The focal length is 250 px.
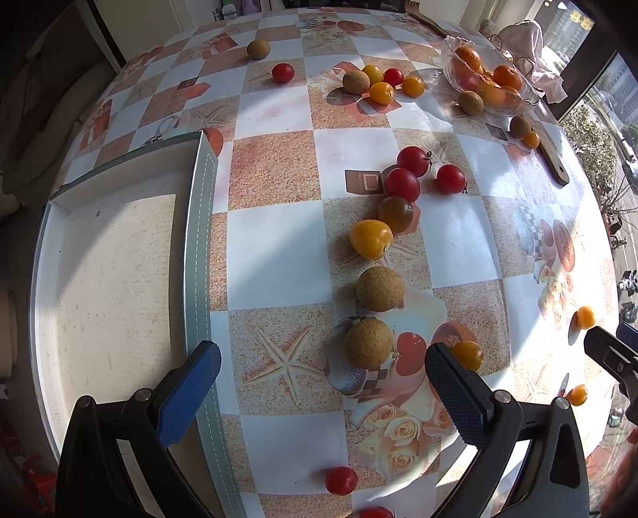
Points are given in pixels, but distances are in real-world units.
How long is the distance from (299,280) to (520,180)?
0.23 metres

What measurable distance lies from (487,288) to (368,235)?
98 millimetres

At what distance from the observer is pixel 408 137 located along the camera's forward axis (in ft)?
0.56

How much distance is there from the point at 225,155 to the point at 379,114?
132mm

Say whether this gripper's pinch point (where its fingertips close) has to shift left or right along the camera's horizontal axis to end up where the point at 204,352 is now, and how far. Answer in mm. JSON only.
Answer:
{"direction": "left", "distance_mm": 50}

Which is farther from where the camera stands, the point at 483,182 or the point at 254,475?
the point at 483,182

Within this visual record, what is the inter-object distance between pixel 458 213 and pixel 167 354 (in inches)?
8.78

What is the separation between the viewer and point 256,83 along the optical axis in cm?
18.6

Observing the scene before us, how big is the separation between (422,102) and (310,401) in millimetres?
267

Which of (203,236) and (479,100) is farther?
(479,100)

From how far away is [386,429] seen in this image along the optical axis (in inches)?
4.96

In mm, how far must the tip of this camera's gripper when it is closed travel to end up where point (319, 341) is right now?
9

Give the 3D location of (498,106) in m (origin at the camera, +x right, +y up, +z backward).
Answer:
(0.183, 0.172, -0.161)

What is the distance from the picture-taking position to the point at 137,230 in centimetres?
15.0

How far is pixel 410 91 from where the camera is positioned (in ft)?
0.58

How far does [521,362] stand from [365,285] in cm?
14.4

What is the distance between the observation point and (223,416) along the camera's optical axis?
12.7 centimetres

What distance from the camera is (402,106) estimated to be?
0.585 feet

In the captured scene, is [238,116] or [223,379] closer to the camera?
[223,379]

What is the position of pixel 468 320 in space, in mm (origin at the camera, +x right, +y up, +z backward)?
(97, -32, -140)

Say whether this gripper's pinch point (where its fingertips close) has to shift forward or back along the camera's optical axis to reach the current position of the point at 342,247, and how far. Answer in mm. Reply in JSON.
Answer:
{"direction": "forward", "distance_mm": 19}

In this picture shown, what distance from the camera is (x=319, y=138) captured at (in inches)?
6.64

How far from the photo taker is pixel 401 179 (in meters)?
0.14

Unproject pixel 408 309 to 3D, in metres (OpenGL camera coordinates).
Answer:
(0.053, -0.022, -0.142)

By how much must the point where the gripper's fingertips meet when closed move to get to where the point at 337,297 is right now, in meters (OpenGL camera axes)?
(0.010, 0.020, -0.013)
